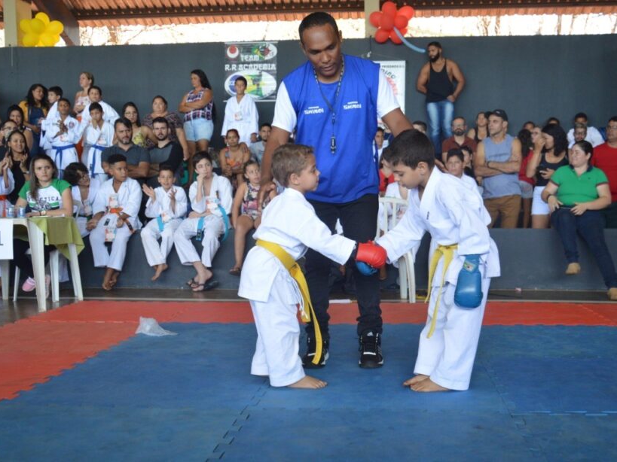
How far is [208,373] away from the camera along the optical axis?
3.12 meters

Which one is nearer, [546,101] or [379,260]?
[379,260]

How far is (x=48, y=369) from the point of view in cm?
323

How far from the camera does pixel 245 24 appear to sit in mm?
12654

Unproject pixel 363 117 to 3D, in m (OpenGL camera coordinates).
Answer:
(0.26, 0.55, -3.22)

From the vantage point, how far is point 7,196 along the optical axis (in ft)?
23.0

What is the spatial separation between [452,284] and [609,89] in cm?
772

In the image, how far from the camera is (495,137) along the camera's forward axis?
715 centimetres

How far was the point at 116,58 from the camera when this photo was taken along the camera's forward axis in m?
10.5

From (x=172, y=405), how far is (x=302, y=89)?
1570 millimetres

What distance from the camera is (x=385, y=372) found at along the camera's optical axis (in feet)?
10.2

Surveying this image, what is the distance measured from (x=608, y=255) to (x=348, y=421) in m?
4.21

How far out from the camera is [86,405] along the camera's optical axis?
8.66 feet

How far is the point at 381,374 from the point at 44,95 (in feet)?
25.6

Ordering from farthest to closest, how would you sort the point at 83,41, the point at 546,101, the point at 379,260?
1. the point at 83,41
2. the point at 546,101
3. the point at 379,260

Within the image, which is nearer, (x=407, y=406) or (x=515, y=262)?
(x=407, y=406)

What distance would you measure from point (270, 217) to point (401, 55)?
24.1ft

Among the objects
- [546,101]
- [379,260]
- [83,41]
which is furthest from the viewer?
[83,41]

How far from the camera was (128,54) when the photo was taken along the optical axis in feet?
34.3

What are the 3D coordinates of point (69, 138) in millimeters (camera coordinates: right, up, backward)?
(-2911, 1135, -8350)

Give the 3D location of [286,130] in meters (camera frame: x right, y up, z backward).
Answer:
(-0.11, 0.49, -3.32)

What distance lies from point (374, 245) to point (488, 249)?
1.56 feet

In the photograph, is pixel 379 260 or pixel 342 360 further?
pixel 342 360
